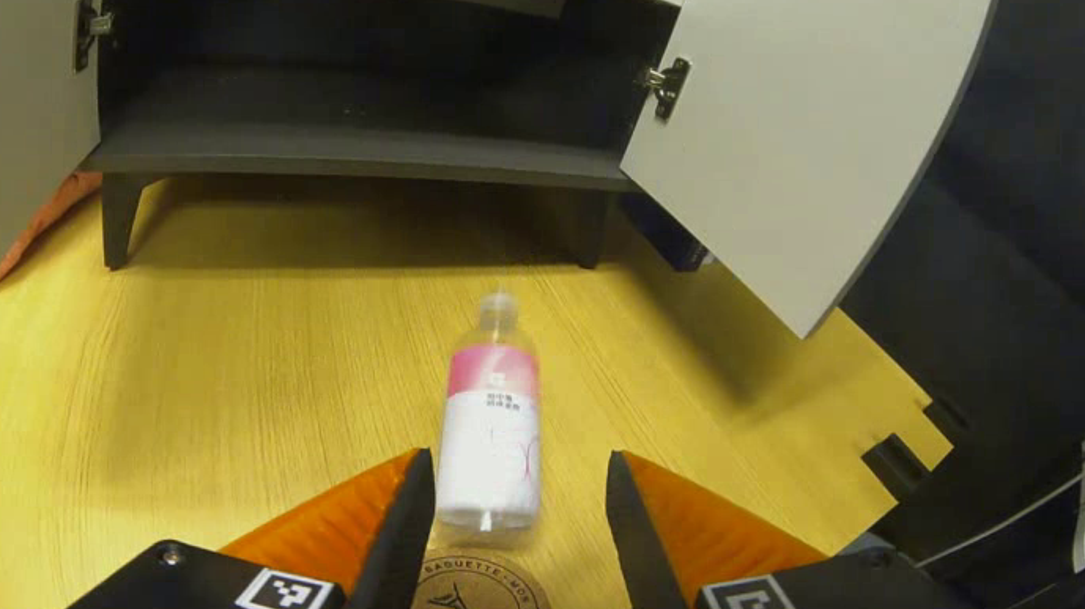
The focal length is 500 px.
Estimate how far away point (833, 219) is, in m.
0.269
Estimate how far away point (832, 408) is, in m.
0.433
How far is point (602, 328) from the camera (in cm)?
45.9
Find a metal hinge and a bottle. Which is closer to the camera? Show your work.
Metal hinge: at (660, 79), depth ~ 40.2 cm
Bottle: at (485, 496), depth ~ 21.2 cm
Comparison: 21.2 < 40.2
Answer: bottle
